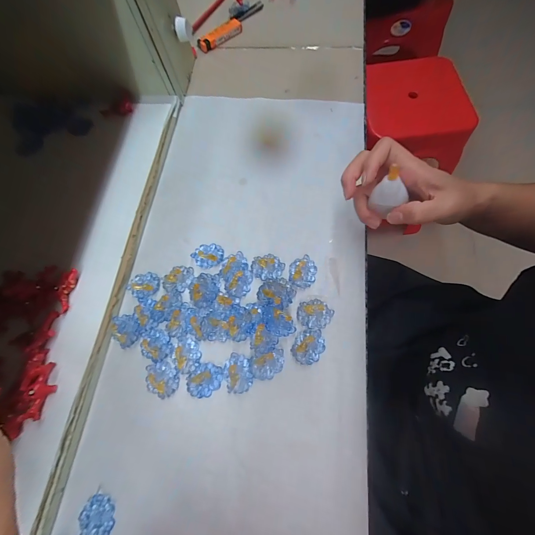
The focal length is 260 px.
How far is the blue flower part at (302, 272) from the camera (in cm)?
29.7
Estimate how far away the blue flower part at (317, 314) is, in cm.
28.0
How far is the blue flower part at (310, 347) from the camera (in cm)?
27.0
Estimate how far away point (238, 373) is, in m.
0.256
